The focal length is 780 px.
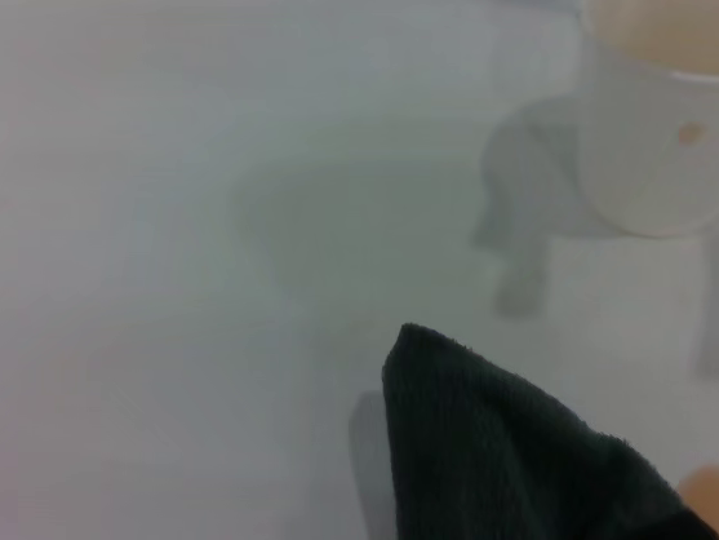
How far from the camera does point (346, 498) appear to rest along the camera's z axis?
23.5 centimetres

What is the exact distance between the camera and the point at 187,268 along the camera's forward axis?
0.286 metres

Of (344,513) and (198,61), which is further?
(198,61)

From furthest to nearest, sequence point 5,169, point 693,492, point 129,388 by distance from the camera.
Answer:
1. point 5,169
2. point 129,388
3. point 693,492

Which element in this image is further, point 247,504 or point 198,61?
point 198,61

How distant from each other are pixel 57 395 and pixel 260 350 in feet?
0.224

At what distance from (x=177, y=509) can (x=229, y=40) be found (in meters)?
0.211

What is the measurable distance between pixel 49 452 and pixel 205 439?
50 mm

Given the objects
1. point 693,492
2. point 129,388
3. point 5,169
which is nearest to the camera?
point 693,492

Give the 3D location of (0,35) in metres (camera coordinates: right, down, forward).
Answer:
(-0.168, -0.110, 0.367)

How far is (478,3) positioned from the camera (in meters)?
0.355

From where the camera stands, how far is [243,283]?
11.05 inches

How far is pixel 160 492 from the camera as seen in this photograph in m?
0.240

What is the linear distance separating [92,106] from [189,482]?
177 mm

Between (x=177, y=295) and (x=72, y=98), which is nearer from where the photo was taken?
(x=177, y=295)

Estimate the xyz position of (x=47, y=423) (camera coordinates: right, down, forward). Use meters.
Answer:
(-0.102, 0.050, 0.255)

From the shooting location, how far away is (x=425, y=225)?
0.949 feet

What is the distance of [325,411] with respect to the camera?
9.88 inches

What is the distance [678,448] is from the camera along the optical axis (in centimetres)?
23.7

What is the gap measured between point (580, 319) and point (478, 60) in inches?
5.11

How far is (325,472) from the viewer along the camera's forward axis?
0.787 feet

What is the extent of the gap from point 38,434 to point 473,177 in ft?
0.583

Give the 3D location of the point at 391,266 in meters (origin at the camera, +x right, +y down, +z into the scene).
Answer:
(0.012, -0.001, 0.280)
